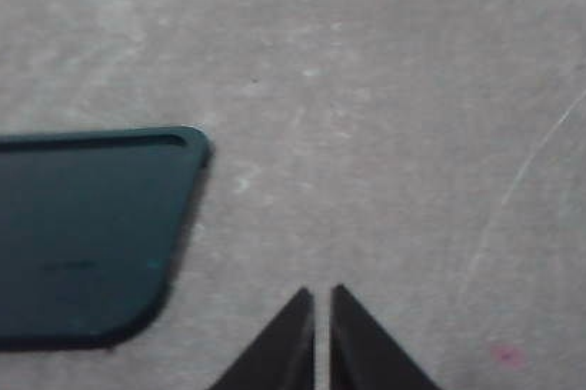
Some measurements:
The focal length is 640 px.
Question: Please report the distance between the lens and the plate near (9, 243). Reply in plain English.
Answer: The plate near (9, 243) has a depth from the camera of 12.7 inches.

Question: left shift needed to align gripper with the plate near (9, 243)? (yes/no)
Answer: Yes

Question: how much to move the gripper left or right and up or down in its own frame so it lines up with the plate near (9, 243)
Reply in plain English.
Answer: In the tool frame, pointing the fingers straight at the plate near (9, 243) calls for a shift of 6.1 inches to the left and 3.4 inches down.

